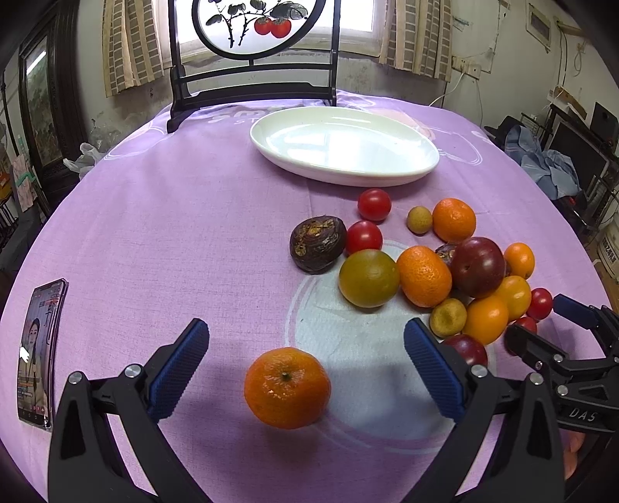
Point to the round painted screen, then give the depth in metres.
(x=253, y=54), 0.35 m
From this vantage point, how far off is the white oval plate (metres)? A rough figure will do. Digits only.
0.32
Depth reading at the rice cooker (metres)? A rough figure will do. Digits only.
Not in the image.
Locate the lone mandarin with one point.
(x=287, y=386)
